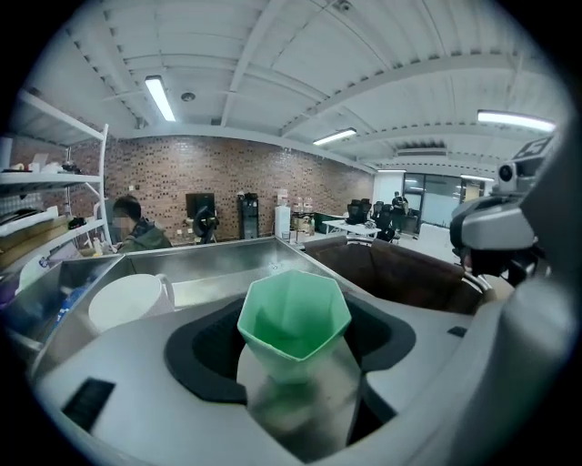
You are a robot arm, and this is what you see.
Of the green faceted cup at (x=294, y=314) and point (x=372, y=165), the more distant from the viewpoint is point (x=372, y=165).
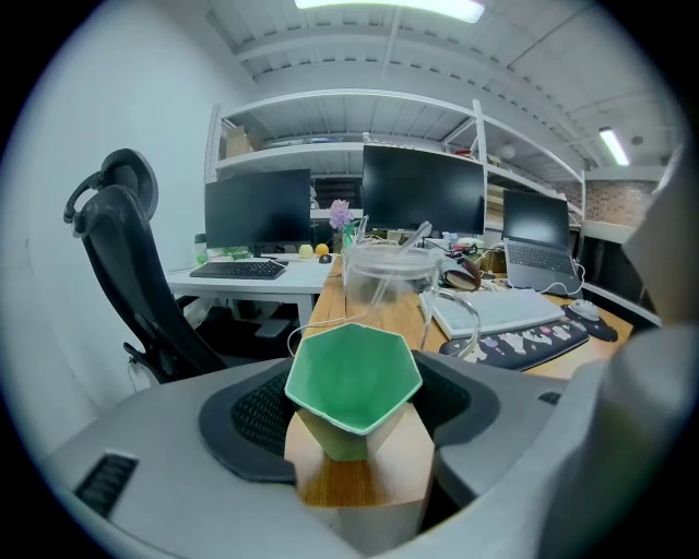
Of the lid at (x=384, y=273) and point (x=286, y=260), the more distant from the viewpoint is point (x=286, y=260).
